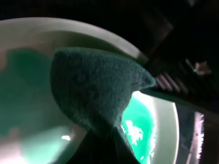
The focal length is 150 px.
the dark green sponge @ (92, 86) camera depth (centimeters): 9.4
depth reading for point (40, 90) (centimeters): 10.4
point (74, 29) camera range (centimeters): 9.7
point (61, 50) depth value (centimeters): 9.6
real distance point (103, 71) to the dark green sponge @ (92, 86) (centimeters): 1.2
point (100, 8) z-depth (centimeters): 10.9
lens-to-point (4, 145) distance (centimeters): 9.8
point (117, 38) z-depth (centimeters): 11.0
